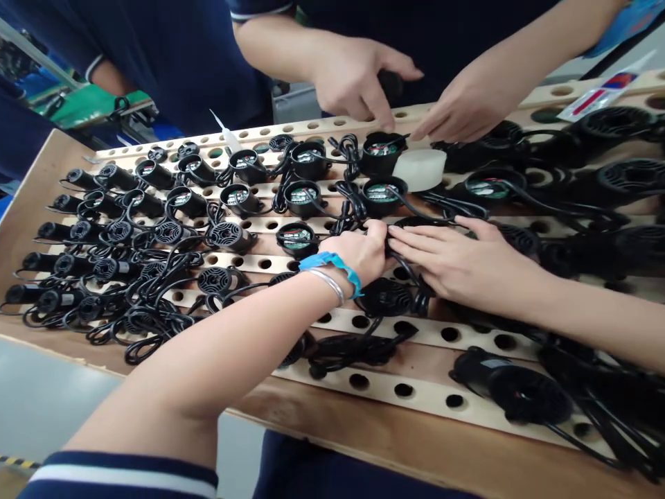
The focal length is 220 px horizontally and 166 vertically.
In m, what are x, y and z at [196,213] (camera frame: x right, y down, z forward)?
(-0.273, -0.099, 0.390)

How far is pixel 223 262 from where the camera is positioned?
0.368m

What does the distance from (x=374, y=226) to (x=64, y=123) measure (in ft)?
4.889

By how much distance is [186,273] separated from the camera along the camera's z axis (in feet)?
1.141

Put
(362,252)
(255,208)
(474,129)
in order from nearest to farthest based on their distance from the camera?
1. (362,252)
2. (474,129)
3. (255,208)

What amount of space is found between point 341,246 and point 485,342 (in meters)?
0.241

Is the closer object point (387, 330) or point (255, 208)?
point (387, 330)

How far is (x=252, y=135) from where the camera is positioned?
46.9 centimetres

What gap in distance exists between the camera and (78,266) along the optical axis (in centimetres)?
33.3

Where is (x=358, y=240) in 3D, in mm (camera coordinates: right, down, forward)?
(28, -15, 289)

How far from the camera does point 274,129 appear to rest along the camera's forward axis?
0.467m

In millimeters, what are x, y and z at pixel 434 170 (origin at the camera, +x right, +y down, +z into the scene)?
(134, -147, 372)

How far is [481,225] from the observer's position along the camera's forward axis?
27.8 cm

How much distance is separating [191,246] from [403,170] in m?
0.392

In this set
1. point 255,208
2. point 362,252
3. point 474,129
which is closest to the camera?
point 362,252

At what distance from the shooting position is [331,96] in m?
0.320

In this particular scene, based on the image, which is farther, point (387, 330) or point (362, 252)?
point (387, 330)

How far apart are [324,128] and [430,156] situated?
239 mm

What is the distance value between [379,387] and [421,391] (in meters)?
0.049

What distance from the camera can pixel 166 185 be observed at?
420 mm

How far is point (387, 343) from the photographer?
0.339 m

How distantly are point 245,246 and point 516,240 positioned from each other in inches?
13.62
